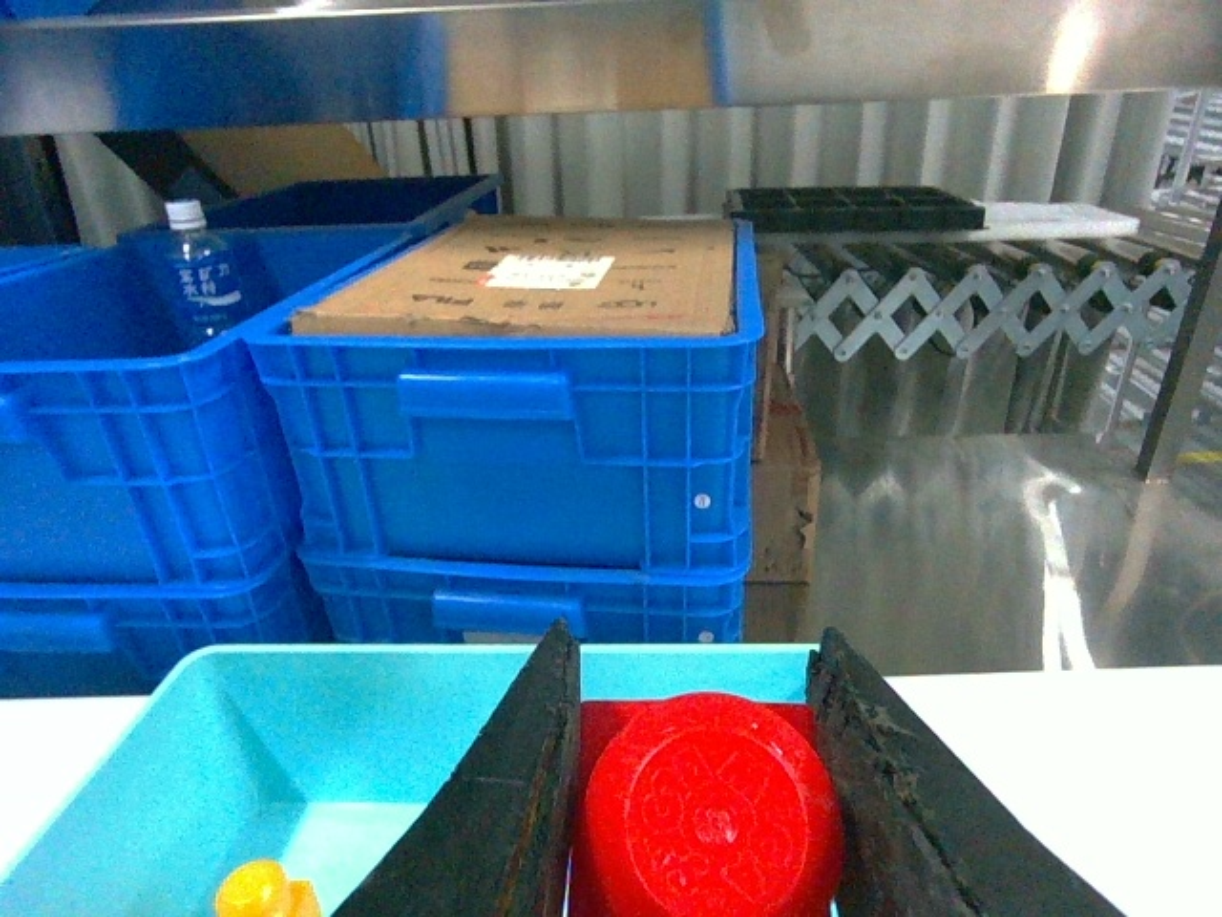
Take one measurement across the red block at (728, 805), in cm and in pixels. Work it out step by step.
True size ≈ 2.7 cm
Endpoints: (581, 805), (837, 805)
Apparent size = 837 - 581 = 256 px
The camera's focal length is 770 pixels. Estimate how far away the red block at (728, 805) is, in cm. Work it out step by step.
Distance from the camera = focal length × true size / apparent size = 770 × 2.7 / 256 = 8.1 cm
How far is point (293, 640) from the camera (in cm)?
55.3
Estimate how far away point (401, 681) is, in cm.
36.9
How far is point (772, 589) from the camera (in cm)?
102.5
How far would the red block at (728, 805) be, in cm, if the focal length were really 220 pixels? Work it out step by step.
Distance from the camera = focal length × true size / apparent size = 220 × 2.7 / 256 = 2.3 cm
